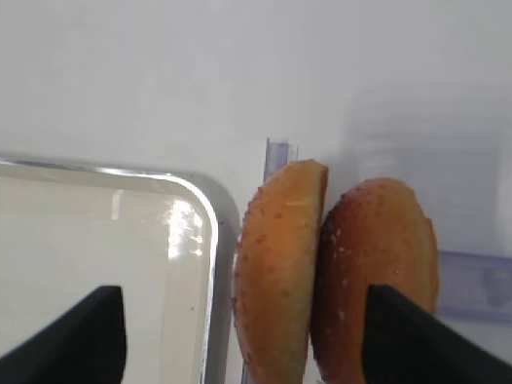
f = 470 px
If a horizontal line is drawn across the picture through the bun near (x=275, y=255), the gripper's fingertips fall below it.
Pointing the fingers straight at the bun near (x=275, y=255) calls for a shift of 1.0 cm to the right and 0.3 cm up.
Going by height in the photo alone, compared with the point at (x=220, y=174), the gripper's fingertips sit lower.
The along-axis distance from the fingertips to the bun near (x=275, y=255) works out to 2.9 cm.
